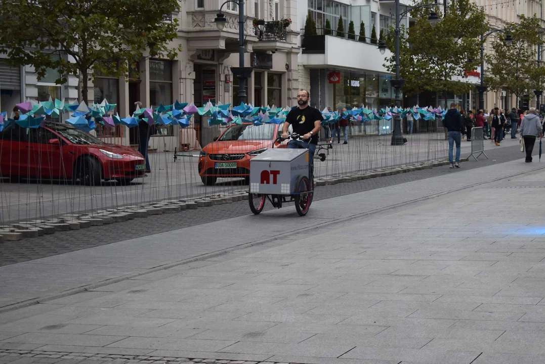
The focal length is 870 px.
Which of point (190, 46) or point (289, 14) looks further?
point (289, 14)

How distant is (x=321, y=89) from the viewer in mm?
48031

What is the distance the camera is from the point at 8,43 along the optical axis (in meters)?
22.4

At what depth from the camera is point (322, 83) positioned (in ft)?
158

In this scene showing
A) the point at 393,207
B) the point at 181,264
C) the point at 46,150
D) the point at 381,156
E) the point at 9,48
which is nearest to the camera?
the point at 181,264

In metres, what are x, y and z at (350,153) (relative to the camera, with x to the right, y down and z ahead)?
(2.63, -0.94, 29.31)

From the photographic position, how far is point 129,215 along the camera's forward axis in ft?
42.4

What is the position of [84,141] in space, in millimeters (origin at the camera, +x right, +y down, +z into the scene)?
(-4118, -893, 19141)

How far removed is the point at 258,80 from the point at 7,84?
56.2 ft

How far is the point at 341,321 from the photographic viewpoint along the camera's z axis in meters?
6.16

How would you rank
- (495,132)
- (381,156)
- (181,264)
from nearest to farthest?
(181,264), (381,156), (495,132)

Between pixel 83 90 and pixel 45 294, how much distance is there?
15793mm

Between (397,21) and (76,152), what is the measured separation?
23.6 metres

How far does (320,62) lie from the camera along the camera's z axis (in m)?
45.7

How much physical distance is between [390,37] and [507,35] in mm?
11048

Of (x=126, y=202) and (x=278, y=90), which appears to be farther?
(x=278, y=90)

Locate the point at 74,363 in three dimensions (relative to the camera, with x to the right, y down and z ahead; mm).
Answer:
(-1199, 1096, 5273)

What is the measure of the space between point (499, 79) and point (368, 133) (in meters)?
33.3

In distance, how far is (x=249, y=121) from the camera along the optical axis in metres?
21.5

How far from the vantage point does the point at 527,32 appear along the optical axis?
2287 inches

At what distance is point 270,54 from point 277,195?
2820 centimetres

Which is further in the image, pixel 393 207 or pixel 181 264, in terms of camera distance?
pixel 393 207

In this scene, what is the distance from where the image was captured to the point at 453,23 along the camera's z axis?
4594 centimetres
